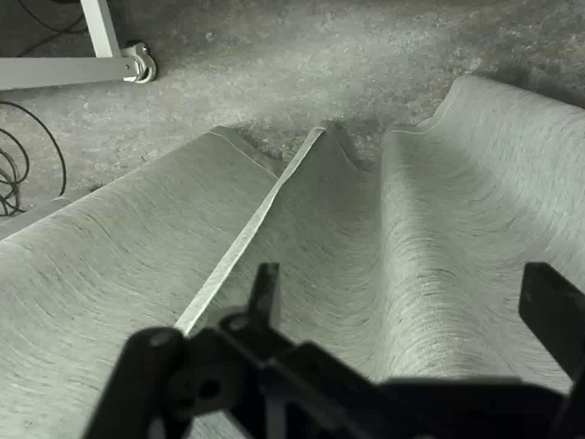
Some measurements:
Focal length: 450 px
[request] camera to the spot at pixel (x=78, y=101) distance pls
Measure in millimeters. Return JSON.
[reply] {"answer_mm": 1420}
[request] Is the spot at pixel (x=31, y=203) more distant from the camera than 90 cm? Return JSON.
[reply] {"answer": true}
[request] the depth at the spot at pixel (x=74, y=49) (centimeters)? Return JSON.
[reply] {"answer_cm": 136.4}
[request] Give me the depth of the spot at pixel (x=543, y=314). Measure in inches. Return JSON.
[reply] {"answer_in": 5.6}
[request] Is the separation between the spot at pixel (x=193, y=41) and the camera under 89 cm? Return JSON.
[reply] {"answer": false}
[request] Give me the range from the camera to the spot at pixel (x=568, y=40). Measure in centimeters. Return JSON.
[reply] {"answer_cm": 106.9}
